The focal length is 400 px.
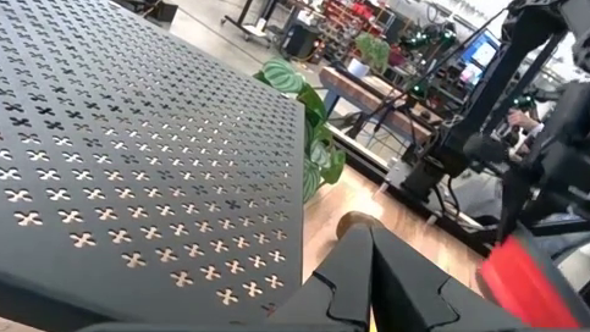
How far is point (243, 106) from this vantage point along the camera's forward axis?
277mm

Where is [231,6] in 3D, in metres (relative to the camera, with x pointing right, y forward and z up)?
(-0.695, 4.511, 1.767)

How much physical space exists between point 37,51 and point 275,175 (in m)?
0.131

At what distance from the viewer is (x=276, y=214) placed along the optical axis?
18.1 centimetres

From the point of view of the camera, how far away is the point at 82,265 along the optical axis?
0.374 feet

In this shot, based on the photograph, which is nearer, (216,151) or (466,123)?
(216,151)

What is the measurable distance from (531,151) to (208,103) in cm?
38.0

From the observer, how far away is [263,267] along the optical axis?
0.147 m

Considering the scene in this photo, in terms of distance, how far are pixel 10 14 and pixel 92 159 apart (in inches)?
5.27

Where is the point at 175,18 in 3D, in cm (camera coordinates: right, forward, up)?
(-107.5, 371.7, 133.1)

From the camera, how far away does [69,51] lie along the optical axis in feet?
0.725

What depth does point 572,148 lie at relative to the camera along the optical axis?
1.323ft

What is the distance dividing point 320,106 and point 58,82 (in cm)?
33.1

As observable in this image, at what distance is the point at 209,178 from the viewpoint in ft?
0.586

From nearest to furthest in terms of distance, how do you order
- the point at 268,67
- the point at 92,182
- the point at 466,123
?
the point at 92,182
the point at 268,67
the point at 466,123

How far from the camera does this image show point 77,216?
0.127 metres

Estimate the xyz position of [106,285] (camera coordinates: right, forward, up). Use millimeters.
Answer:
(-51, 112, -33)

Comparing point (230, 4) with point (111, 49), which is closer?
point (111, 49)

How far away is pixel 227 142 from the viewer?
0.217 m

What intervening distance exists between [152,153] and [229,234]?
5.3 cm

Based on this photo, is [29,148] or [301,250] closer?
[29,148]

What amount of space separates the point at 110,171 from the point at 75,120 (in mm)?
35

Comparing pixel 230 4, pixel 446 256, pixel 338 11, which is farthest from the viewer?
pixel 230 4
